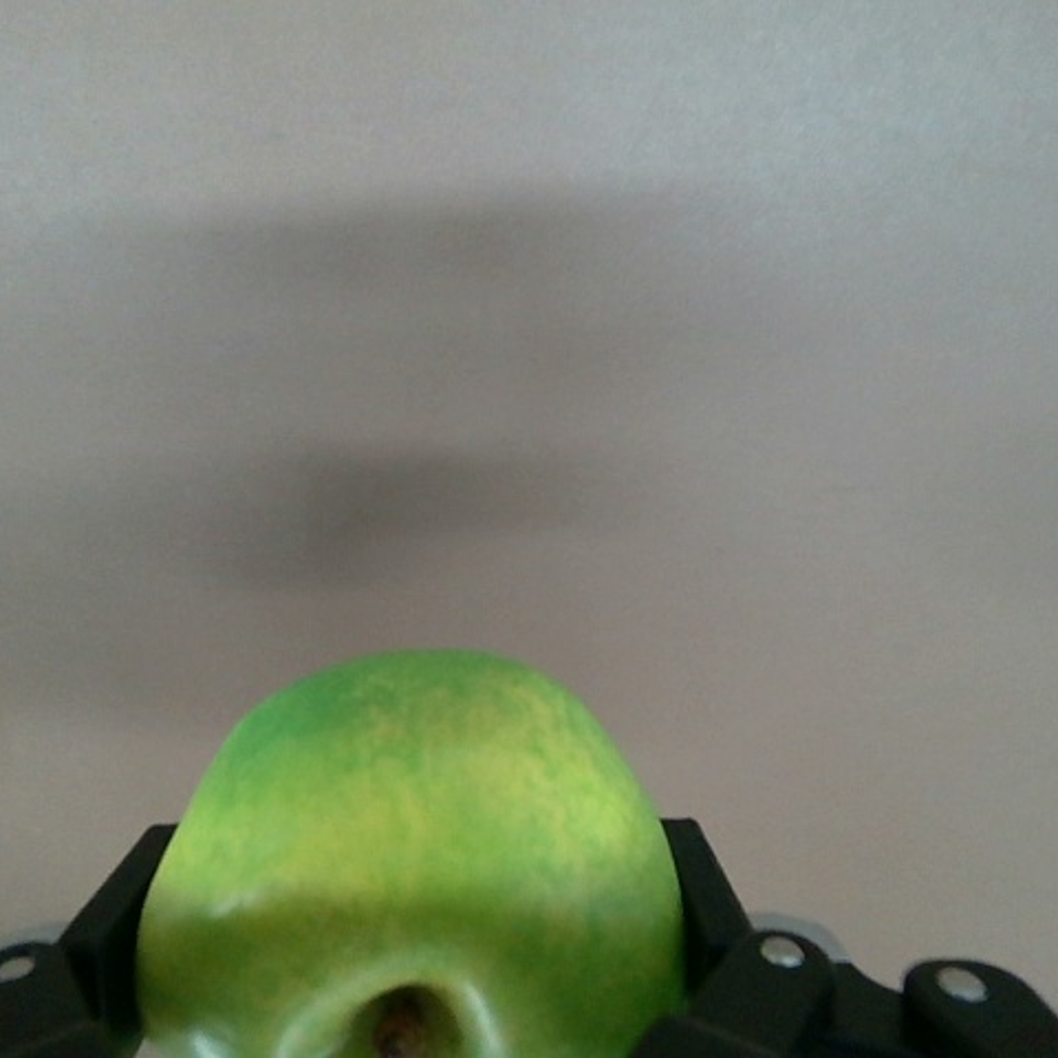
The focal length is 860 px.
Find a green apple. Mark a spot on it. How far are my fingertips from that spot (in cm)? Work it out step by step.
Where the fingertips would meet: pixel (425, 843), depth ≈ 16.4 cm
Green apple: pixel (415, 865), depth ≈ 10.6 cm
Ahead = object depth − fingertip depth = 10.6 − 16.4 = -5.8 cm
Right of the fingertips ≈ 0.3 cm
Down from the fingertips ≈ -1.8 cm
Distance = √(ahead² + right² + down²) = √((-5.8)² + 0.3² + (-1.8)²) = 6.1 cm
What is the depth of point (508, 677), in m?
0.131
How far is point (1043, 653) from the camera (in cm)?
39.5
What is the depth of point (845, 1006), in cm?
10.3
